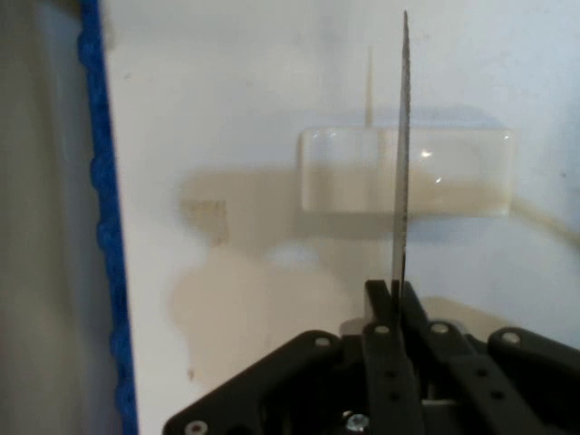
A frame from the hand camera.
range the surface at (205, 64) to the surface at (120, 37)	0.037 metres.
Distance (the surface at (331, 156), the surface at (183, 133))	0.063 metres.
lens-to-surface at (474, 264) distance	0.213 metres.
the surface at (120, 37) distance from viewpoint	0.222 metres.
the surface at (390, 46) distance from viewpoint	0.204 metres.
depth of the surface at (135, 271)	0.239 metres.
the surface at (474, 264) to the surface at (390, 46) straight line	0.089 metres.
